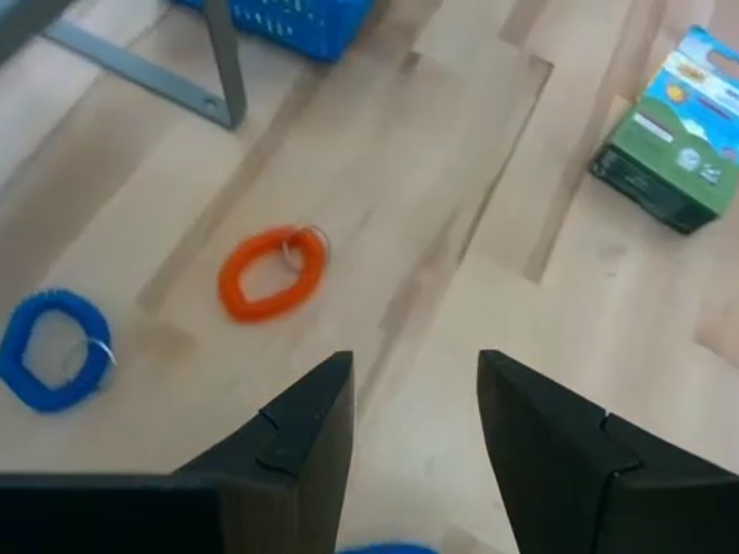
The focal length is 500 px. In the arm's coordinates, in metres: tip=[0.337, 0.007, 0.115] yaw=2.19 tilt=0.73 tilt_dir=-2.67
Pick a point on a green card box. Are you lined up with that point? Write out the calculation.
Green card box: pixel (687, 131)
Where the gripper would land, going straight down: (360, 425)
Gap right in the picture ≈ 0.185 m
Gap up in the picture ≈ 0.163 m
Picture right, in the arm's axes = (cos(yaw), sin(yaw)) = (cos(2.19), sin(2.19)) = (-0.580, 0.814)
Picture up, in the arm's axes = (-sin(yaw), cos(yaw)) = (-0.814, -0.580)
Move = gap right · picture right + gap up · picture up = 0.185 · (-0.580, 0.814) + 0.163 · (-0.814, -0.580) = (-0.240, 0.056) m
Target = tip + move = (0.337, 0.007) + (-0.240, 0.056) = (0.097, 0.063) m
Length of the move = √((-0.240)² + 0.056²) = 0.246 m
Lined up (within 0.02 m)? 0.246 ≥ 0.02, so no
